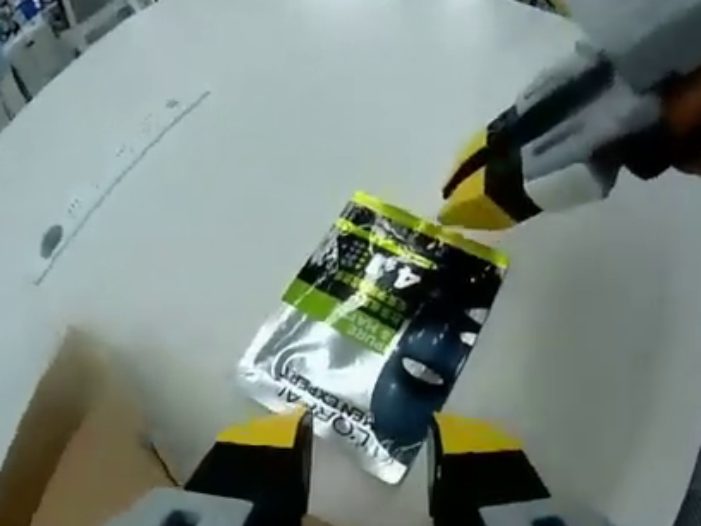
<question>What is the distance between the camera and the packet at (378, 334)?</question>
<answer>8.4 in</answer>
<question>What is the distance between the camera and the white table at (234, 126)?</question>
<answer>12.8 in</answer>
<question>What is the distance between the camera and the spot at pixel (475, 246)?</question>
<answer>9.2 in</answer>
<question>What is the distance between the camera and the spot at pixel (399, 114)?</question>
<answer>12.1 in</answer>
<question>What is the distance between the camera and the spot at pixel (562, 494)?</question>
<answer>6.0 in</answer>
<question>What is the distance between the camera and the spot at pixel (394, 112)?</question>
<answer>12.2 in</answer>
